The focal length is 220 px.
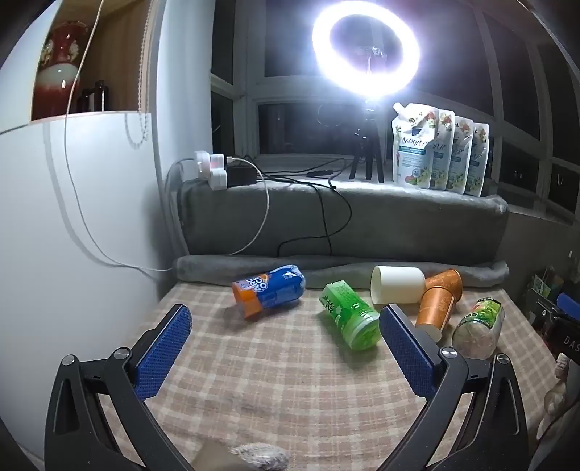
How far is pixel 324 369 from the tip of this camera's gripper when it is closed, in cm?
21.6

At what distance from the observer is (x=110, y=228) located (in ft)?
1.04

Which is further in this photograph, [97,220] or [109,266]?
[109,266]

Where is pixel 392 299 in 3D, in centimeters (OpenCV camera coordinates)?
(19.5, 10.7, 36.6)

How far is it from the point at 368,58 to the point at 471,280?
575mm

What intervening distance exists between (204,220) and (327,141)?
89.9 cm

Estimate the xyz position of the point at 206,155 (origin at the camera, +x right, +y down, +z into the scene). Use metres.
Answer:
(-0.161, -0.174, 0.411)

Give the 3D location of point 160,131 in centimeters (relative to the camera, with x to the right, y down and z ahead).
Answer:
(-29.4, -25.7, 41.7)

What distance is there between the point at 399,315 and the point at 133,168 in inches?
19.30

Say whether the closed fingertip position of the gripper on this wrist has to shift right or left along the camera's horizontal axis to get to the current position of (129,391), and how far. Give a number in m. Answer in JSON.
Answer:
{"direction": "left", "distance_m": 0.046}

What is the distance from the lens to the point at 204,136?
0.63 metres

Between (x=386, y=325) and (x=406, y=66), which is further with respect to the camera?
(x=406, y=66)

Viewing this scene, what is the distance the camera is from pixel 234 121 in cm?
99.9

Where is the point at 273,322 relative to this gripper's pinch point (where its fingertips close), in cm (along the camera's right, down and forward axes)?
(-2.2, 10.5, 23.8)

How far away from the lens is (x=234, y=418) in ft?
0.67

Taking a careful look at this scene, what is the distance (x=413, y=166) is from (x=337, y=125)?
730 millimetres

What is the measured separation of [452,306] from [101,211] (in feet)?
2.06

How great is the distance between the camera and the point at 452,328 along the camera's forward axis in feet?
1.00

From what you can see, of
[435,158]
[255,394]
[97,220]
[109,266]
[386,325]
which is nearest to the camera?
[386,325]

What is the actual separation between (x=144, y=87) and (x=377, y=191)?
55.2 cm

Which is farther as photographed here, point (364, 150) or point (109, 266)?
point (364, 150)

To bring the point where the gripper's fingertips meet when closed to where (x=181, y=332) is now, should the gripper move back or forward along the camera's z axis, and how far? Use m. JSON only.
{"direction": "back", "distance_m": 0.040}

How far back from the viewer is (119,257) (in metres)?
0.34

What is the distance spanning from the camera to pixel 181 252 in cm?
51.4

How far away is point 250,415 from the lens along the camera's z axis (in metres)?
0.21

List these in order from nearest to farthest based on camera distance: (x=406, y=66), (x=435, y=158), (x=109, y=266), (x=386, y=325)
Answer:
1. (x=386, y=325)
2. (x=109, y=266)
3. (x=406, y=66)
4. (x=435, y=158)

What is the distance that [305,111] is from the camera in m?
1.04
